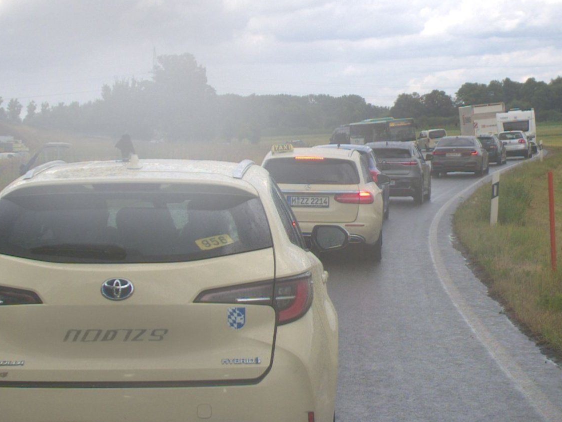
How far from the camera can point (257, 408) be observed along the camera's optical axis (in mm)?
6519

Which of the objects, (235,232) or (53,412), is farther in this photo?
(235,232)

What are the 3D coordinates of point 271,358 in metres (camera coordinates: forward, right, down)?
(6.53, -0.04, 0.56)

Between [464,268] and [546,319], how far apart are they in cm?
678

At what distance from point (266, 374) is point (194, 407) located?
0.31 m

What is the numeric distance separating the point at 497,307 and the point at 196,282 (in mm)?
9771

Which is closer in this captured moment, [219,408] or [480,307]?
[219,408]

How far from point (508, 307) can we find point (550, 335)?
2.61 m

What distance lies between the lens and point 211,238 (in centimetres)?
704

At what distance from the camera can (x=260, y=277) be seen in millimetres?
6695

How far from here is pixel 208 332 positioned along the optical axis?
6537 millimetres

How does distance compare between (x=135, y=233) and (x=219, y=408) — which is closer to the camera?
(x=219, y=408)

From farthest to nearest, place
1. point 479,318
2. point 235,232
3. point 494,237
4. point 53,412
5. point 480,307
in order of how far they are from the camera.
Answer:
point 494,237 > point 480,307 > point 479,318 > point 235,232 > point 53,412

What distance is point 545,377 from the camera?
11251mm

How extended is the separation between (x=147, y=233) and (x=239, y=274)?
0.82m

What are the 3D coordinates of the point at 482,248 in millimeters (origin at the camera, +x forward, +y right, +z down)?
(24401, 2875, 532)

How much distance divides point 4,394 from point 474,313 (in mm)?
9508

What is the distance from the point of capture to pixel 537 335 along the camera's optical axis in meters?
13.7

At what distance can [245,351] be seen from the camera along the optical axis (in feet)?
21.5

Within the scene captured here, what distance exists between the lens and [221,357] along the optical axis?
21.6ft

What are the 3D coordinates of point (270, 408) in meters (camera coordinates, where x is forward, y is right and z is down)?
(6.53, -0.04, 0.75)

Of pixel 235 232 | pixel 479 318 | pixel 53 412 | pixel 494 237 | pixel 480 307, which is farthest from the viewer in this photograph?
pixel 494 237

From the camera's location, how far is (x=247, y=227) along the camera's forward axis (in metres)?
6.65
